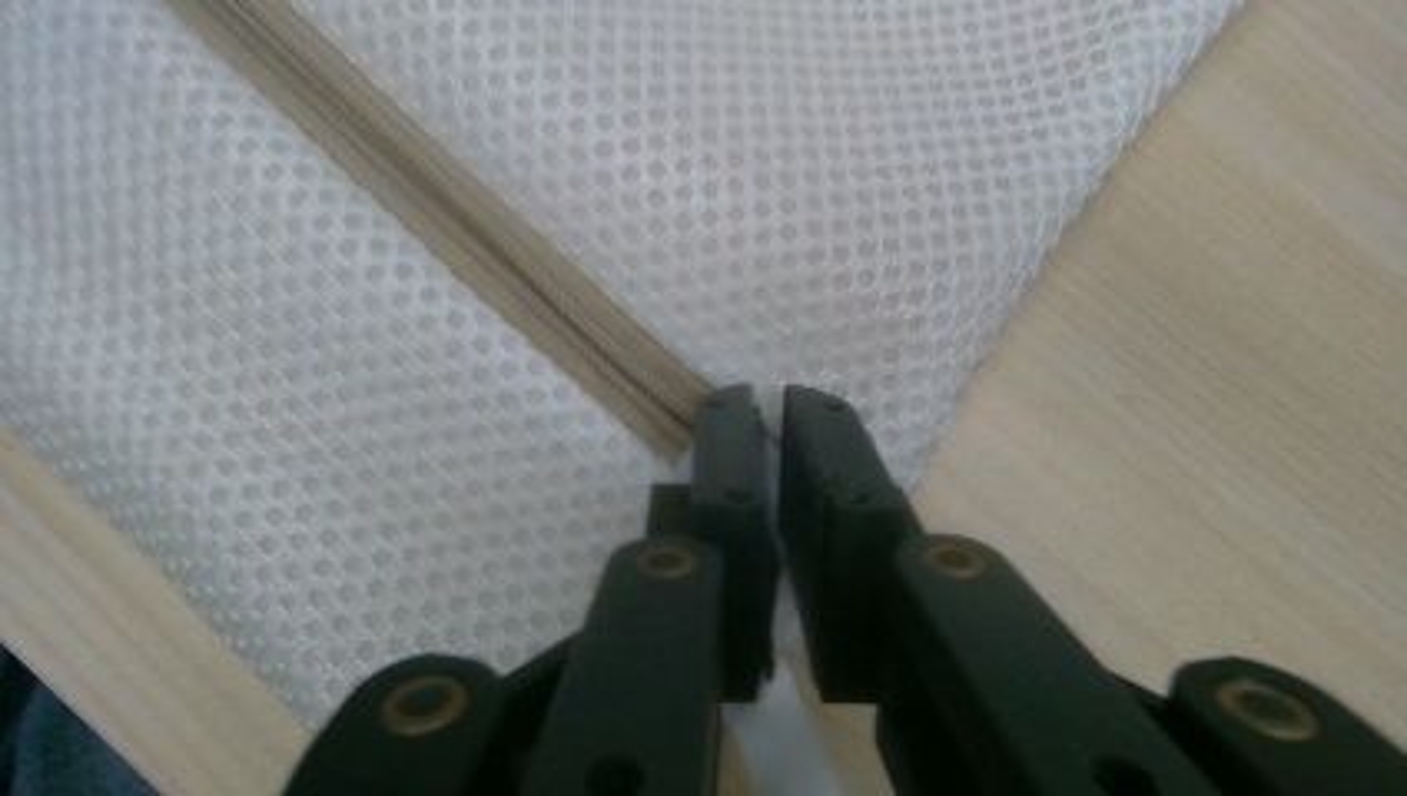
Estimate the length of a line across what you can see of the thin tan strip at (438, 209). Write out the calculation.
Actual size ≈ 1.2 cm
Endpoints: (415, 236), (473, 172)
Size in the image = √((473 − 415)² + (236 − 172)²) = 86 px
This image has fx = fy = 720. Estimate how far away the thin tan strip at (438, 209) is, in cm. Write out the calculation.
Depth = focal length × actual size / size in the image = 720 × 1.2 / 86 = 10.0 cm
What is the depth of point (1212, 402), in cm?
12.9
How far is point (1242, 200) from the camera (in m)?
0.13
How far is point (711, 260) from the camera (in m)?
0.10
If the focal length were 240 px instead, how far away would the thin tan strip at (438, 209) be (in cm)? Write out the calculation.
Depth = focal length × actual size / size in the image = 240 × 1.2 / 86 = 3.3 cm
